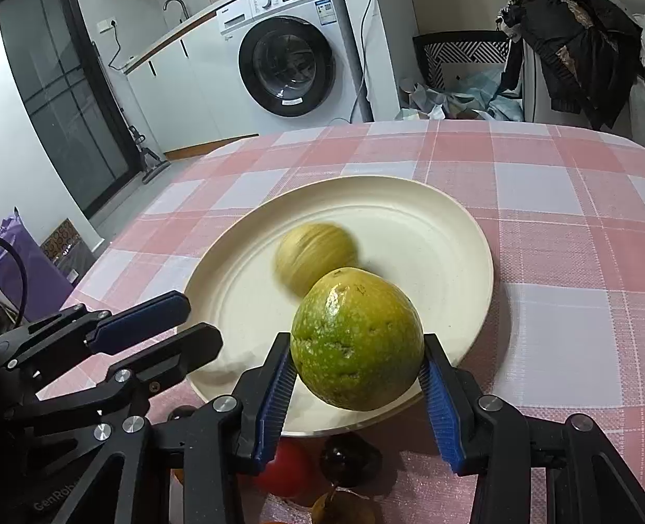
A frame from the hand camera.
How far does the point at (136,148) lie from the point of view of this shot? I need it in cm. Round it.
229
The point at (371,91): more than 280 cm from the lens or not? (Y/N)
N
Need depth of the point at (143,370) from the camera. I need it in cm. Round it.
11
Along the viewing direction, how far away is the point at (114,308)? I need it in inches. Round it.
11
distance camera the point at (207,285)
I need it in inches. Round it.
9
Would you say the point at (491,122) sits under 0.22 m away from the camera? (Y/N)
N
